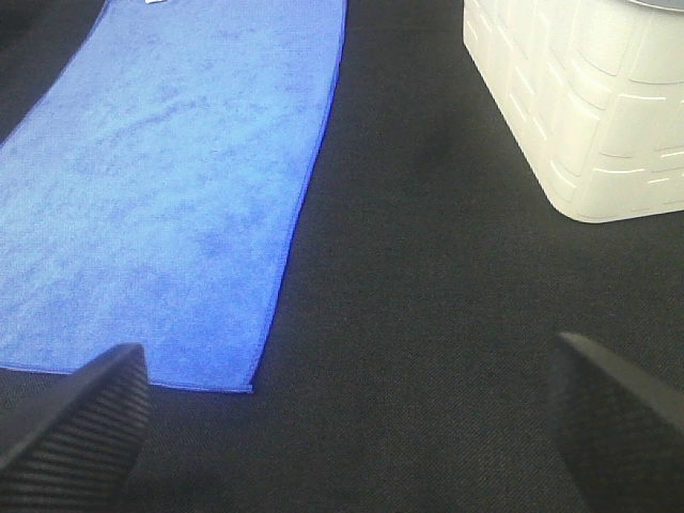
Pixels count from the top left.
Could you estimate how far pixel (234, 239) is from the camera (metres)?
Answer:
around 0.452 metres
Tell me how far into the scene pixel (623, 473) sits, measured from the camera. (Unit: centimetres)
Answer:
around 9.2 centimetres
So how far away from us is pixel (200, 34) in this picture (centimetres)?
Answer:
around 63.7 centimetres
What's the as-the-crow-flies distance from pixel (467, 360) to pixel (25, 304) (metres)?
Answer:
around 0.340 metres
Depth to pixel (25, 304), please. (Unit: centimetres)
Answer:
around 42.2 centimetres
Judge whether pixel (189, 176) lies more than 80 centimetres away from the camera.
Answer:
no
